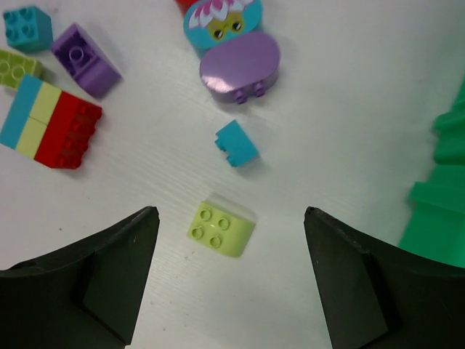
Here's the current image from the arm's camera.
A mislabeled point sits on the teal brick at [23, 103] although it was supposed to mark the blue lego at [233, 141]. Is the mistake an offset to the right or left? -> left
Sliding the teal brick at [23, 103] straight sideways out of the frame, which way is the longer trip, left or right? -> right
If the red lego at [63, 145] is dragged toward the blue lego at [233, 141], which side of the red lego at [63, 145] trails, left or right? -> left
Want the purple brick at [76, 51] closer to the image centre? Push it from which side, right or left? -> left
